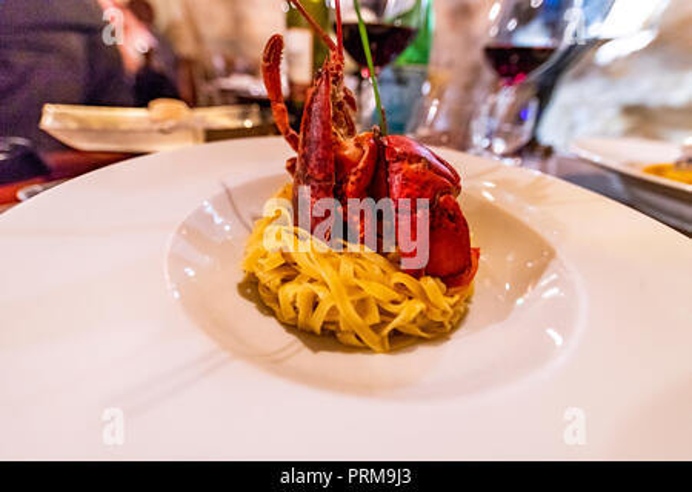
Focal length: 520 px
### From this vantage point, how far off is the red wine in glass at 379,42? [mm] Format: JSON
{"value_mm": 478}

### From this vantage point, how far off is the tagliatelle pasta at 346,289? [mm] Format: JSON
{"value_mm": 270}

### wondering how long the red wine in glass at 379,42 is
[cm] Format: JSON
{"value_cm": 6.4}

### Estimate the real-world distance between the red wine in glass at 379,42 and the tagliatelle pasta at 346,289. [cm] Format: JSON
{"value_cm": 29.8}

